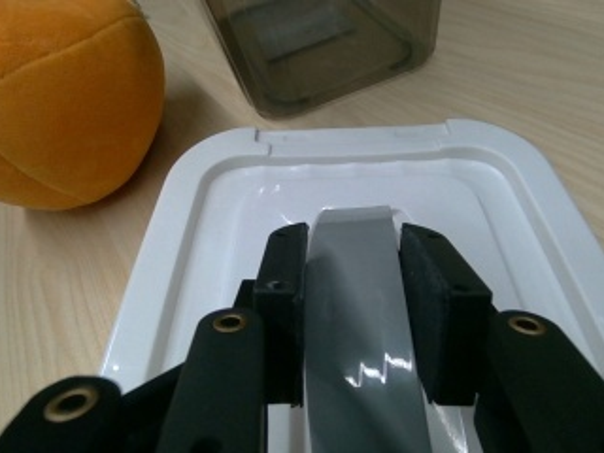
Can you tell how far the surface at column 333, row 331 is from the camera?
Roughly 3.3 inches
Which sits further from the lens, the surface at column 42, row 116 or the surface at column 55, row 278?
The surface at column 55, row 278
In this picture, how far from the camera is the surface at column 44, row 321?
Roughly 7.6 inches
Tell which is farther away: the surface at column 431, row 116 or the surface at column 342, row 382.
The surface at column 431, row 116
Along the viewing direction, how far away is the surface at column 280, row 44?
Roughly 8.6 inches
